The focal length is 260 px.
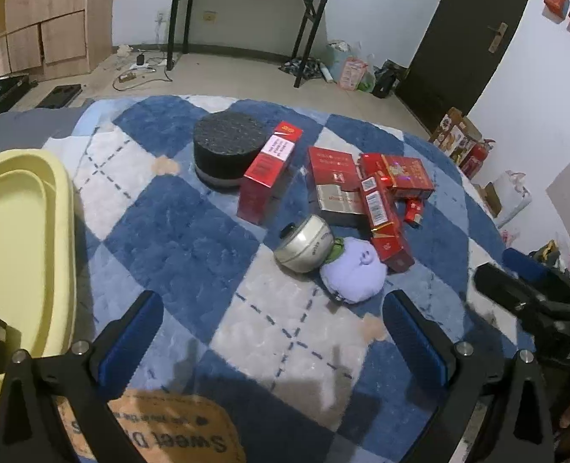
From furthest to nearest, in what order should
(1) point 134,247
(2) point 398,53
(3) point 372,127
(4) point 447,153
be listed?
(2) point 398,53 → (4) point 447,153 → (3) point 372,127 → (1) point 134,247

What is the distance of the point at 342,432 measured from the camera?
163 mm

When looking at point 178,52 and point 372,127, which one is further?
point 178,52

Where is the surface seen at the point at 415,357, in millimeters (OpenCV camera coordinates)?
(47, 46, 78)

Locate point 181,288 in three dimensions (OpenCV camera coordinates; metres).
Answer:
(-0.082, 0.047, 0.194)

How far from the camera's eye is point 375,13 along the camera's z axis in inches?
54.62

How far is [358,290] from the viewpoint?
0.21 meters

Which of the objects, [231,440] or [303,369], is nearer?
[231,440]

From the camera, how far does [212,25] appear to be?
54.09 inches

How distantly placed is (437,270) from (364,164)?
0.507 feet

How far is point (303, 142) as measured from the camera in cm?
31.5

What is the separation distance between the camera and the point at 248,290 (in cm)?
20.9

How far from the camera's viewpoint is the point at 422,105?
171.8 centimetres

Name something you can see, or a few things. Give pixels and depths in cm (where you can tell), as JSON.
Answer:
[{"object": "dark door", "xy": [473, 25]}, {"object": "yellow tray", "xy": [8, 236]}, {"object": "silver tin", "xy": [303, 243], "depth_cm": 19.8}, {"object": "lilac plush pouch", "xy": [353, 272], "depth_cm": 20.7}, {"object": "black round foam block", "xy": [229, 149], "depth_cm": 21.0}]

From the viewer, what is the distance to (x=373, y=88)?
176.5 centimetres

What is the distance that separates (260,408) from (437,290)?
0.22 meters

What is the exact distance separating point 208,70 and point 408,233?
62.29 inches

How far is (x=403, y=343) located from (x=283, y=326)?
0.13 meters
